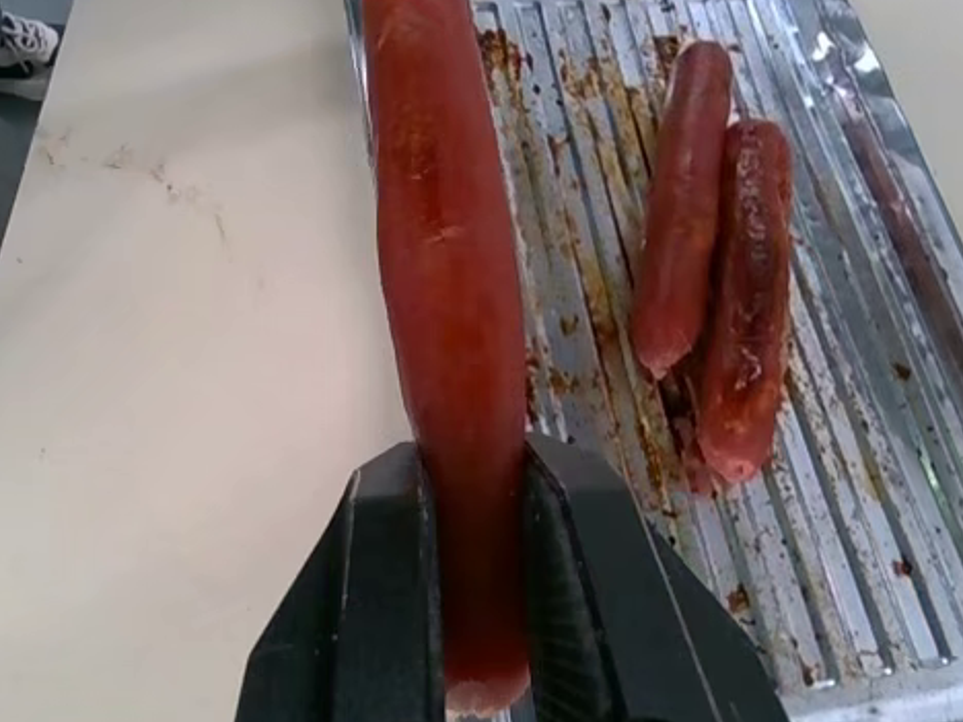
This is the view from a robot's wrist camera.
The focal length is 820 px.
| gripper opening for the glossy red sausage at 743,371 (millimetres) | 17 |
| lens-to-glossy red sausage at 743,371 distance (millimetres) | 187 |
